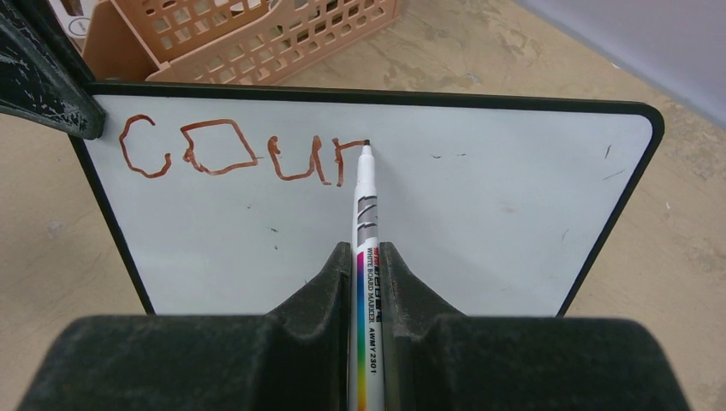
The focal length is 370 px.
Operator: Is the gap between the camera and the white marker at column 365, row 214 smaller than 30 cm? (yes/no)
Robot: yes
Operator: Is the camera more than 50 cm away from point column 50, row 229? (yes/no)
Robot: no
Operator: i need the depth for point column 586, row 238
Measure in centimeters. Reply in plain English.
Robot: In this image, the depth of point column 586, row 238 is roughly 23.3 cm.
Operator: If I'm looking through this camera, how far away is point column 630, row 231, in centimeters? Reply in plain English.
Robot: Point column 630, row 231 appears at a camera distance of 38.9 cm.
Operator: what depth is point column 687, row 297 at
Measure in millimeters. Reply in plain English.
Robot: In this image, the depth of point column 687, row 297 is roughly 373 mm.
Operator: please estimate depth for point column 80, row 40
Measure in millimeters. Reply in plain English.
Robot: The distance between the lens and point column 80, row 40 is 323 mm.
